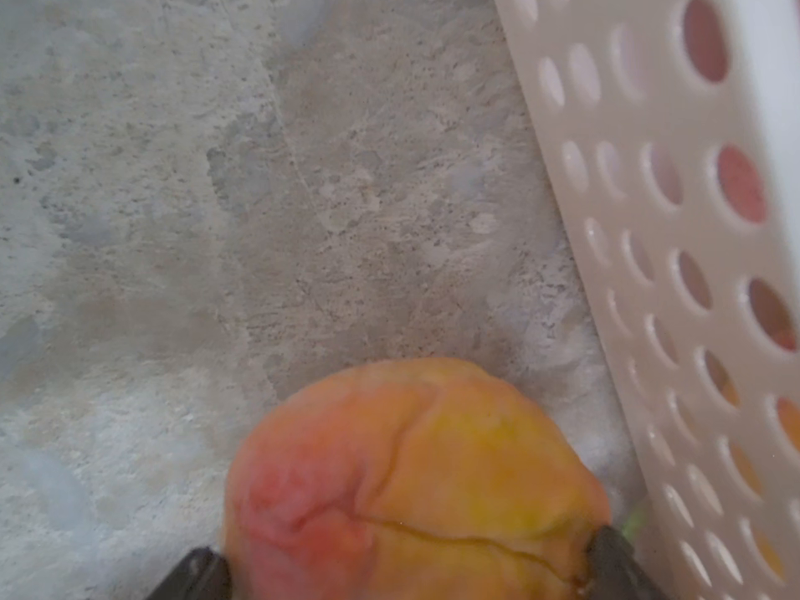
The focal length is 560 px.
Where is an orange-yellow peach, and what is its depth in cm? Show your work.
Pixel: (412, 459)
Endpoints: (226, 541), (587, 541)
Apparent size = 587 - 226 = 361 px
Physical size ≈ 5.8 cm
Distance = focal length × physical size / apparent size = 560 × 5.8 / 361 = 9.0 cm
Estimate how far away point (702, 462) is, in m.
0.095
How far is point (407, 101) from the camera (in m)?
0.119
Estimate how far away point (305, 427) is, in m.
0.093
